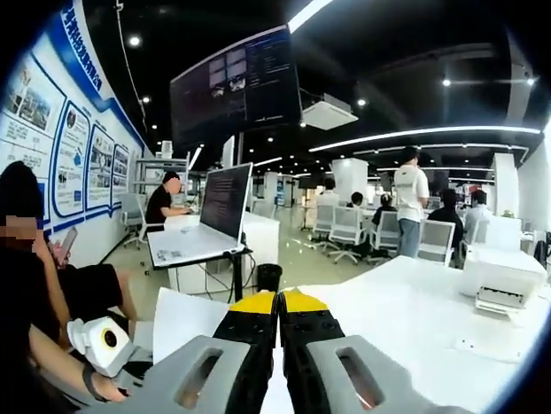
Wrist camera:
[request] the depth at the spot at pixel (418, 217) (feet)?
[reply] 5.4 feet
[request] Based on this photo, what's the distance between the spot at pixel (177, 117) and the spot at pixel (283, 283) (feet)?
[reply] 7.1 feet
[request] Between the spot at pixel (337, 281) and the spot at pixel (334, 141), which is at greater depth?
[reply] the spot at pixel (334, 141)
